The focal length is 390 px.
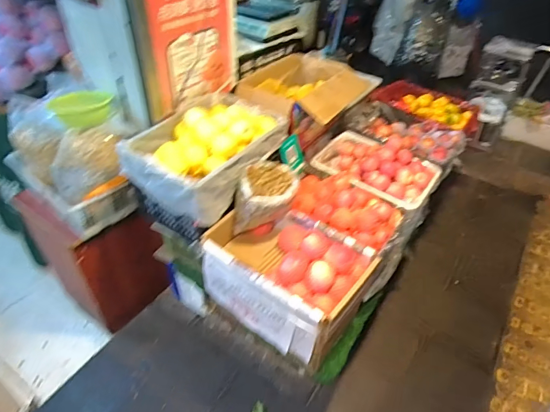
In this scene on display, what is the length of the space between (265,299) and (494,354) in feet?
3.900

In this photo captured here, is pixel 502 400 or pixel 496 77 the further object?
pixel 496 77

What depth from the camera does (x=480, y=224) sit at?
2128 mm

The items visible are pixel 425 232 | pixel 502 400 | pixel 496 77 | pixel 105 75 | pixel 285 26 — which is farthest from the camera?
pixel 496 77

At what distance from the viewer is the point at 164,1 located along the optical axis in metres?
1.177

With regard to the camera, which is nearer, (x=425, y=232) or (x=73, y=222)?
(x=73, y=222)

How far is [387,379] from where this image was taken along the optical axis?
4.961ft

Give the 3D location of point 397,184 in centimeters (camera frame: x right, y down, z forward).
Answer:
(46.5, -8.1, 145.3)

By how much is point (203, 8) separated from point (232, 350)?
48.91 inches

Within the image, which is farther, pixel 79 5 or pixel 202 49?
pixel 202 49

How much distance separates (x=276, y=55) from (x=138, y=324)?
4.337 ft

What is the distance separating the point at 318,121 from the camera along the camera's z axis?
140.1 centimetres

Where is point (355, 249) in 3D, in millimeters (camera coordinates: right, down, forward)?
(239, 130, 1139)

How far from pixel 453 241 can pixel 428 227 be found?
152 millimetres

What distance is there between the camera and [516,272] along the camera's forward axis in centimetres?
192.6

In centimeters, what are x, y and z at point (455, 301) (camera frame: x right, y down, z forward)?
(84.9, 44.7, 178.9)

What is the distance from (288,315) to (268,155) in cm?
54.4

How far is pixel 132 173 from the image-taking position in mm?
1235

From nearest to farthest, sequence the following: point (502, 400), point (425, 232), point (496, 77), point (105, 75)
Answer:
point (105, 75) → point (502, 400) → point (425, 232) → point (496, 77)

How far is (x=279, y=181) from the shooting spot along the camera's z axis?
1.246 m

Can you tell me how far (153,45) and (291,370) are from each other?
1.259 metres

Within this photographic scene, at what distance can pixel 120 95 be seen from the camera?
128.8 centimetres

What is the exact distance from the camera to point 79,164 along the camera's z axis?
1.223 m
